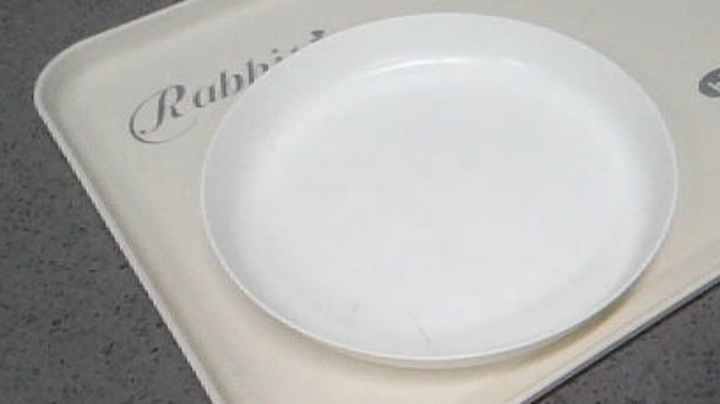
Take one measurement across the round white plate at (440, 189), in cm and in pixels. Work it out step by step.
Physical size ≈ 18.1 cm
Edge pixels: (203, 189), (675, 189)
Apparent size = 675 - 203 = 472 px
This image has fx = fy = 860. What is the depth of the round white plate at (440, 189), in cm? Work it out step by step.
Depth = focal length × physical size / apparent size = 860 × 18.1 / 472 = 33.0 cm
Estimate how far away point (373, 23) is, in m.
0.388
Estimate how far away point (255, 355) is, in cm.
31.0
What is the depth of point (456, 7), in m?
0.425
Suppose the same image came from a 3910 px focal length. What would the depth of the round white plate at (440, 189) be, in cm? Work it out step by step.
Depth = focal length × physical size / apparent size = 3910 × 18.1 / 472 = 149.9 cm
